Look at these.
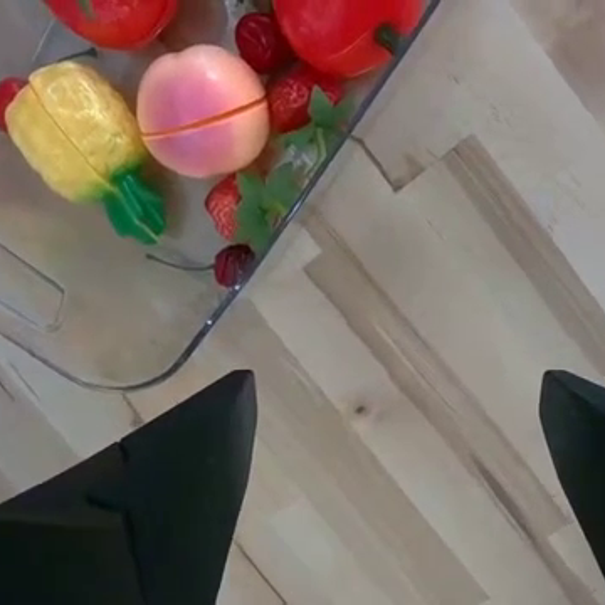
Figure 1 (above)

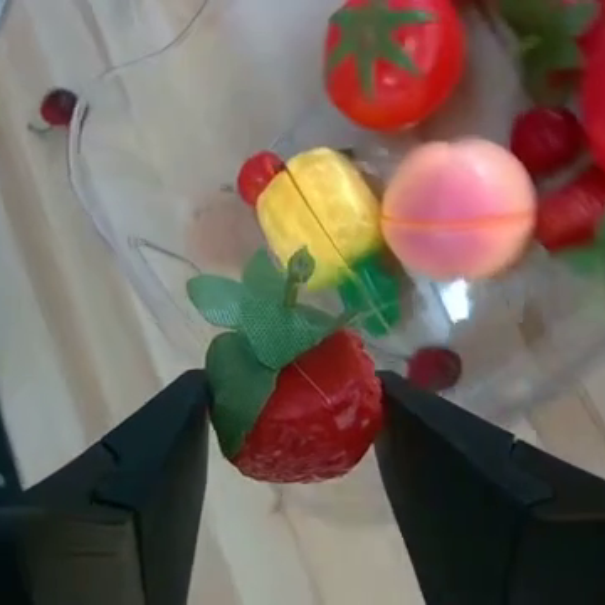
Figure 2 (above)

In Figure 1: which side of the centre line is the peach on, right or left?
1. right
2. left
2
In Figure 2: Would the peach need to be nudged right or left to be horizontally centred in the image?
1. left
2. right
1
